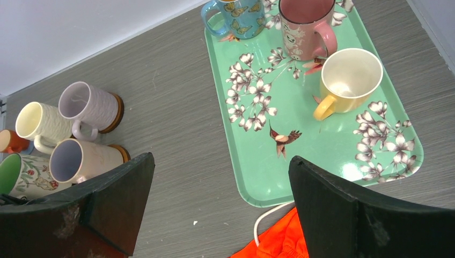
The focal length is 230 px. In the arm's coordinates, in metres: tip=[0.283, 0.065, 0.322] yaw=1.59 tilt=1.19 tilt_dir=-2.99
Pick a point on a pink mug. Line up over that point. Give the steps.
Pink mug: pixel (308, 34)
Spot straight below the gripper: (276, 188)
Offset right in the picture ≈ 0.081 m
Offset up in the picture ≈ 0.237 m
Picture right, in the arm's axes = (cos(yaw), sin(yaw)) = (cos(1.59), sin(1.59)) = (-0.019, 1.000)
Picture up, in the arm's axes = (-sin(yaw), cos(yaw)) = (-1.000, -0.019)
Move = offset right · picture right + offset up · picture up = 0.081 · (-0.019, 1.000) + 0.237 · (-1.000, -0.019) = (-0.239, 0.076) m
New position = tip + move = (0.283, 0.065) + (-0.239, 0.076) = (0.044, 0.141) m
Length of the move = √((-0.239)² + 0.076²) = 0.251 m
Lined up before the move (within 0.02 m)? 0.251 ≥ 0.02, so no
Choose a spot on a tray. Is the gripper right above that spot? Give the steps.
Tray: pixel (362, 144)
Spot straight below the gripper: (276, 188)
Offset right in the picture ≈ 0.152 m
Offset up in the picture ≈ 0.068 m
Picture right, in the arm's axes = (cos(yaw), sin(yaw)) = (cos(1.59), sin(1.59)) = (-0.019, 1.000)
Picture up, in the arm's axes = (-sin(yaw), cos(yaw)) = (-1.000, -0.019)
Move = offset right · picture right + offset up · picture up = 0.152 · (-0.019, 1.000) + 0.068 · (-1.000, -0.019) = (-0.071, 0.151) m
New position = tip + move = (0.283, 0.065) + (-0.071, 0.151) = (0.212, 0.216) m
Length of the move = √((-0.071)² + 0.151²) = 0.167 m
Lined up (within 0.02 m)? 0.167 ≥ 0.02, so no
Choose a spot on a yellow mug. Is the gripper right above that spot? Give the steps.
Yellow mug: pixel (351, 73)
Spot straight below the gripper: (276, 188)
Offset right in the picture ≈ 0.142 m
Offset up in the picture ≈ 0.175 m
Picture right, in the arm's axes = (cos(yaw), sin(yaw)) = (cos(1.59), sin(1.59)) = (-0.019, 1.000)
Picture up, in the arm's axes = (-sin(yaw), cos(yaw)) = (-1.000, -0.019)
Move = offset right · picture right + offset up · picture up = 0.142 · (-0.019, 1.000) + 0.175 · (-1.000, -0.019) = (-0.178, 0.139) m
New position = tip + move = (0.283, 0.065) + (-0.178, 0.139) = (0.105, 0.204) m
Length of the move = √((-0.178)² + 0.139²) = 0.226 m
Lined up (within 0.02 m)? 0.226 ≥ 0.02, so no
